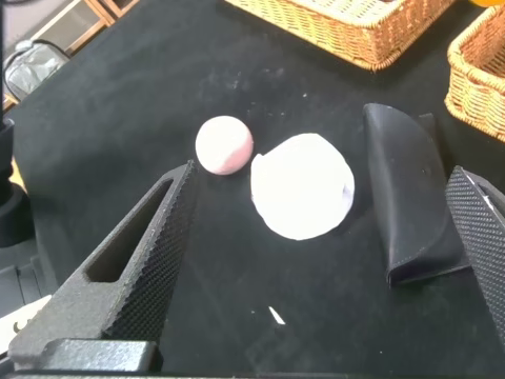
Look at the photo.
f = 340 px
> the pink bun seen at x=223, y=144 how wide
67 mm.
